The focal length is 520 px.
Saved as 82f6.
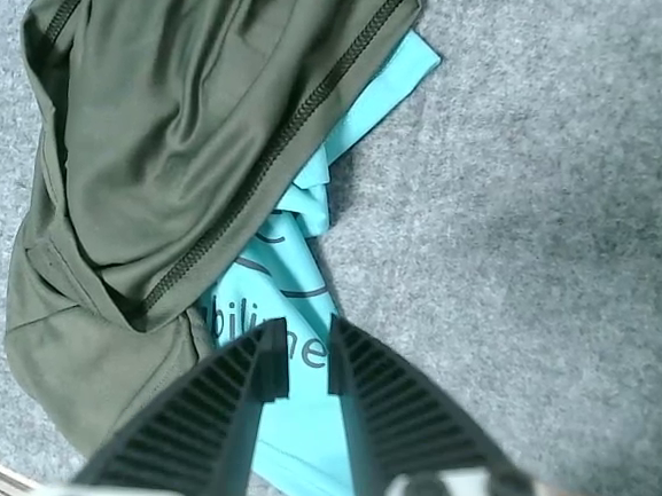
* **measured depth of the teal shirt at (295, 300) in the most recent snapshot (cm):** 24.0
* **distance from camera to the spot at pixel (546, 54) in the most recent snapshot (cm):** 22.5
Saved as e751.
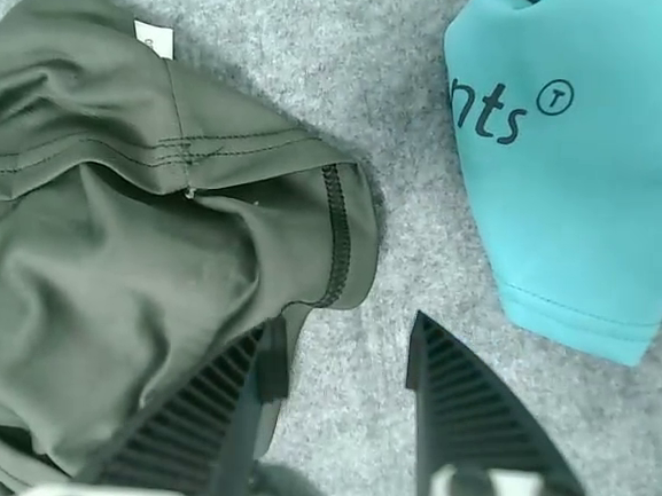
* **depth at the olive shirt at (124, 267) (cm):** 17.7
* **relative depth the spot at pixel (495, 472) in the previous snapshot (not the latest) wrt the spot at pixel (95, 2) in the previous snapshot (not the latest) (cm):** -14.1
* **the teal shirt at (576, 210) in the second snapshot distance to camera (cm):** 17.0
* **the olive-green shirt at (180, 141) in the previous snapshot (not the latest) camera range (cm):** 22.3
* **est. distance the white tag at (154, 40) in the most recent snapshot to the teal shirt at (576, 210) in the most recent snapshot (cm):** 16.6
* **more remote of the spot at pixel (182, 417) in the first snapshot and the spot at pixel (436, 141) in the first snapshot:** spot at pixel (436, 141) in the first snapshot
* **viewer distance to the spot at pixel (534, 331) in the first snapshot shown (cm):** 22.3
